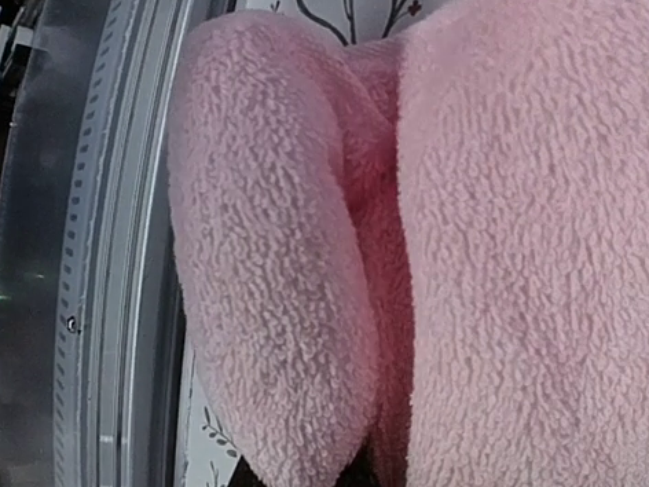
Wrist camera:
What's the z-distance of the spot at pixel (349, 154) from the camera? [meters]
0.087 meters

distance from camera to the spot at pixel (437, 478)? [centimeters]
7.0 centimeters

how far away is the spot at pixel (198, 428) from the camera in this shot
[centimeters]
15.7 centimeters

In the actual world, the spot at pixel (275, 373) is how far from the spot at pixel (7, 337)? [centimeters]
48.8 centimeters

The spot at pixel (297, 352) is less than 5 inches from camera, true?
yes

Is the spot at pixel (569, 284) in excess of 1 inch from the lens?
yes

